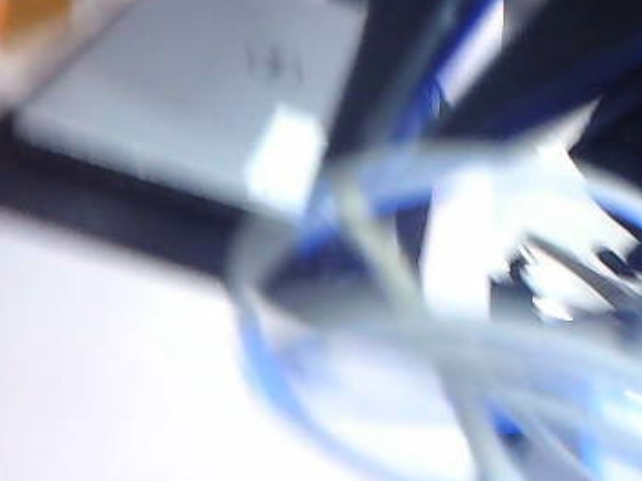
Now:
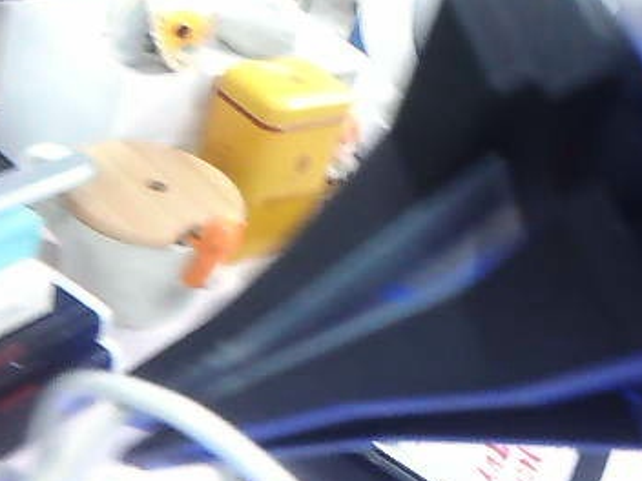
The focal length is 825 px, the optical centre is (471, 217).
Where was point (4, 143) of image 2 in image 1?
out of view
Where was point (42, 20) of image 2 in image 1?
out of view
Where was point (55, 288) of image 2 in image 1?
out of view
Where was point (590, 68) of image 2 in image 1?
out of view
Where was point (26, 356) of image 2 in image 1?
out of view
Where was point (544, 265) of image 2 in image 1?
out of view
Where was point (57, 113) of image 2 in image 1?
out of view
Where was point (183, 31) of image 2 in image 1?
out of view
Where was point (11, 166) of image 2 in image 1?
out of view
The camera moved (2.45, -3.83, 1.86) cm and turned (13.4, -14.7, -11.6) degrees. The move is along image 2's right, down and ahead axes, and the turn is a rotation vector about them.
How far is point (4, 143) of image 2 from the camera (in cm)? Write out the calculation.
Same point in image 1: out of view, so can't triangulate
Estimated depth ~ 59.4 cm
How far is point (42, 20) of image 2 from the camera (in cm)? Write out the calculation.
Same point in image 1: out of view, so can't triangulate
Estimated depth ~ 52.9 cm
